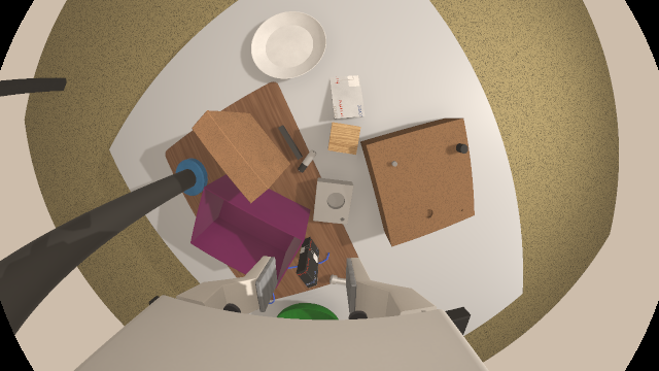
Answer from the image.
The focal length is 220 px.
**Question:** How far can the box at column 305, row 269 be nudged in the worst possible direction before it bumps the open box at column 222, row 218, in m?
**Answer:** 0.019

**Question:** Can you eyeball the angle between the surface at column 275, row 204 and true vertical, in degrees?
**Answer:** 0

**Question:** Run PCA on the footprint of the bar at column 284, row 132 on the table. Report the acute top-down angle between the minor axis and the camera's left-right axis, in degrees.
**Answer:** 30

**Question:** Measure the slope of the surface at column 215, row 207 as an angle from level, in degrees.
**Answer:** 90

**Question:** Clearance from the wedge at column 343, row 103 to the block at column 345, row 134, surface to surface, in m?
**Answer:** 0.007

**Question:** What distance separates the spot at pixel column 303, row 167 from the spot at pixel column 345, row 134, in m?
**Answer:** 0.114

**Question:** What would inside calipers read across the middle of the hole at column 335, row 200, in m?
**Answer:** 0.037

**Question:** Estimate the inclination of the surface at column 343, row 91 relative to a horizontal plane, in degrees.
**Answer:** 14

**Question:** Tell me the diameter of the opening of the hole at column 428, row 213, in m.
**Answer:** 0.020

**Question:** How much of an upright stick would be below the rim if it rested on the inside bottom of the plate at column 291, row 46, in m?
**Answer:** 0.016

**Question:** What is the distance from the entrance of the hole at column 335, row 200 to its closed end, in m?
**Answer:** 0.012

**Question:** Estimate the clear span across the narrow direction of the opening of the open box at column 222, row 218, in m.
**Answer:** 0.129

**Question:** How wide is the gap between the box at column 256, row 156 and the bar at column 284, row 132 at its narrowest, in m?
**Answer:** 0.021

